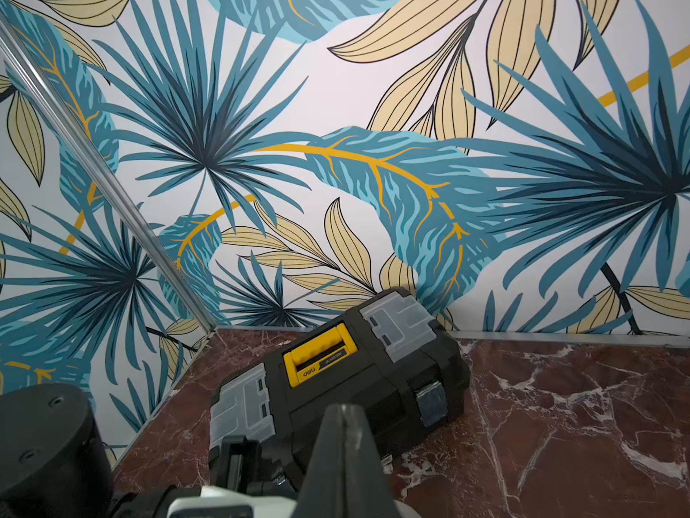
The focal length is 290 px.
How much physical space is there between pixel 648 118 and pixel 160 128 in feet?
2.767

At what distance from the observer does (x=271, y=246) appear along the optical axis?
2.350 feet

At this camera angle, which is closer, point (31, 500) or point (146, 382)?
point (31, 500)

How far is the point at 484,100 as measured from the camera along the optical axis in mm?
438

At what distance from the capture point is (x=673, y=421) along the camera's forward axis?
447 mm

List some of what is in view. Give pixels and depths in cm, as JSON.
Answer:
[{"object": "black toolbox", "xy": [340, 376], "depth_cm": 45.4}]

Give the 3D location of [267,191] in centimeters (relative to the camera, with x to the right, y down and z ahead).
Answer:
(-17.0, -13.7, 63.1)

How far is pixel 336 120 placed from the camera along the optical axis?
0.511m

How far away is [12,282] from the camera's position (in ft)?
1.869

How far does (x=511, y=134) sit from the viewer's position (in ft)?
1.480

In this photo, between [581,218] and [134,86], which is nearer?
[581,218]

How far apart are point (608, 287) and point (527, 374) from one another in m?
0.210

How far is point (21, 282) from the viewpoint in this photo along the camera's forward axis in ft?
1.907

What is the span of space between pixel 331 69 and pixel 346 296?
46.5 centimetres

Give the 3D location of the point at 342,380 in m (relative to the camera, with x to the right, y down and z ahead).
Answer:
(-0.005, 0.173, 0.446)

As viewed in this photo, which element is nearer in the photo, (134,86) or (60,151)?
(134,86)

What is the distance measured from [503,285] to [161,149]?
78.9 cm

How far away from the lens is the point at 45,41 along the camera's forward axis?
1.865ft
